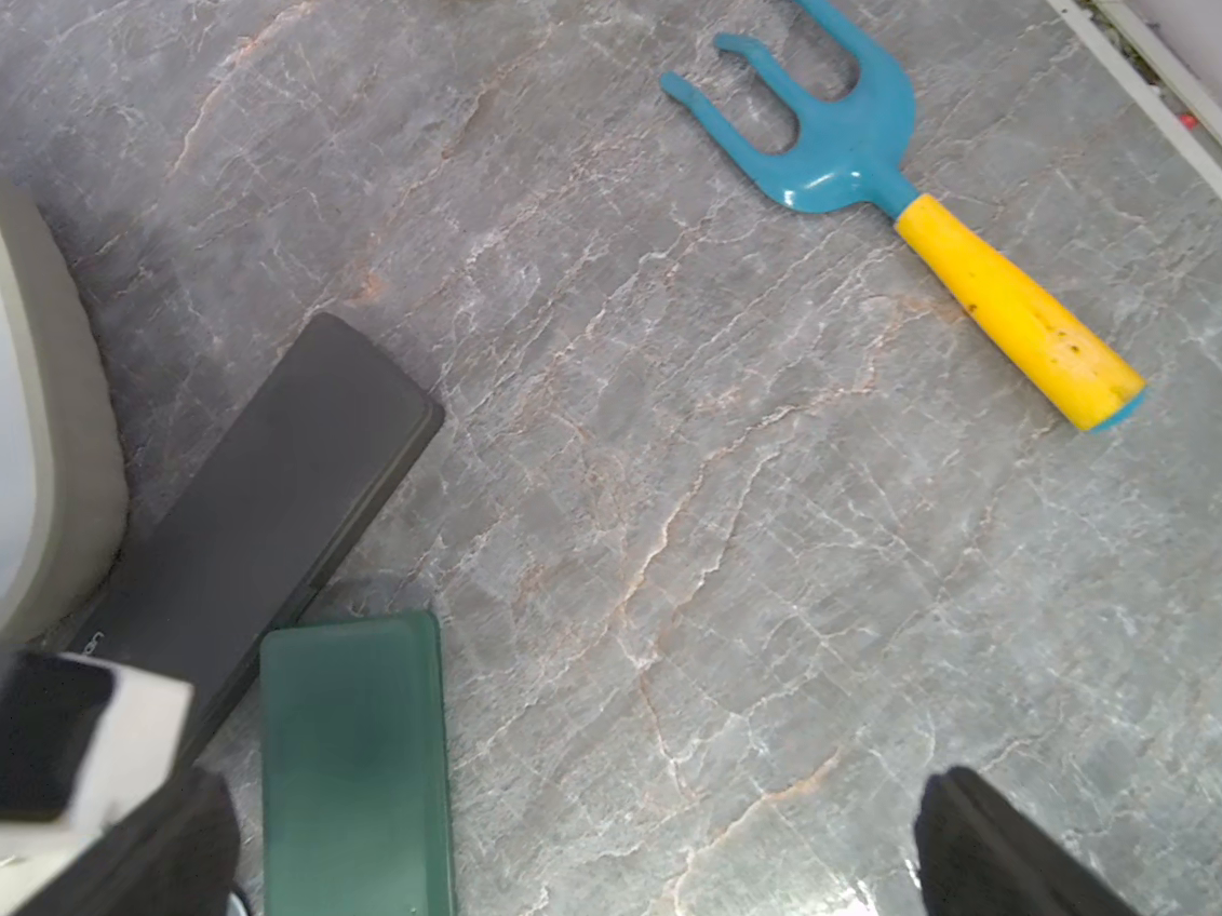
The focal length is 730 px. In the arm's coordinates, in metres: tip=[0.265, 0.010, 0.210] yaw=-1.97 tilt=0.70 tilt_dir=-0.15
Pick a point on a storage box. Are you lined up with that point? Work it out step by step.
Storage box: pixel (54, 310)
Spot straight below the gripper: (668, 652)
Offset right in the picture ≈ -0.271 m
Offset up in the picture ≈ 0.134 m
Picture right, in the arm's axes = (cos(yaw), sin(yaw)) = (cos(-1.97), sin(-1.97)) = (-0.389, -0.921)
Picture up, in the arm's axes = (-sin(yaw), cos(yaw)) = (0.921, -0.389)
Move = offset right × picture right + offset up × picture up = -0.271 × (-0.389, -0.921) + 0.134 × (0.921, -0.389) = (0.229, 0.197) m
New position = tip + move = (0.265, 0.010) + (0.229, 0.197) = (0.494, 0.207) m
Length of the move = √(0.229² + 0.197²) = 0.302 m
Lined up (within 0.02 m)? 0.302 ≥ 0.02, so no
